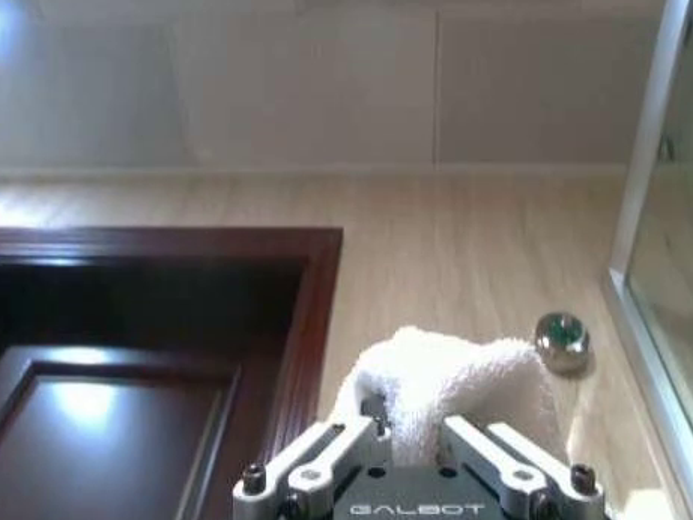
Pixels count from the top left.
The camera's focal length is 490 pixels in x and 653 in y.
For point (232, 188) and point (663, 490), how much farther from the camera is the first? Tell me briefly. Around 661 mm, I think.
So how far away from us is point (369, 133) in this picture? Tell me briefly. Close to 1276 mm.
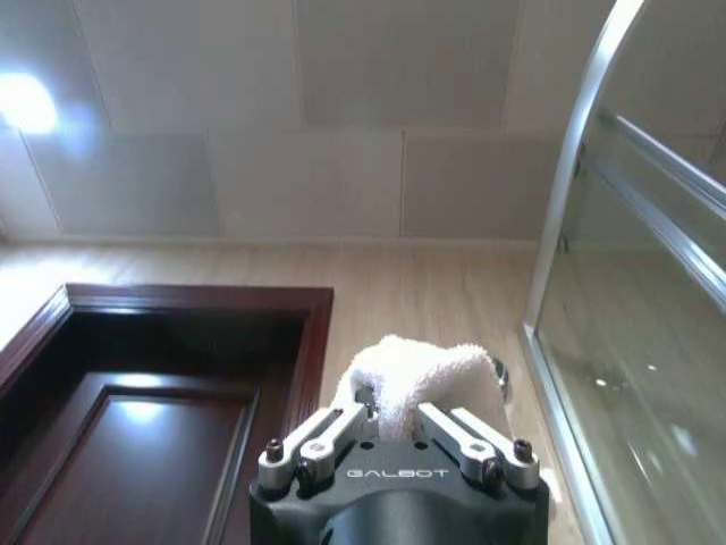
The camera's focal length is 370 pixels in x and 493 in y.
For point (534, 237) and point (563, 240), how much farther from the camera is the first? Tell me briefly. Around 428 mm, I think.
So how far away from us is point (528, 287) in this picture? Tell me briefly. Close to 1194 mm.
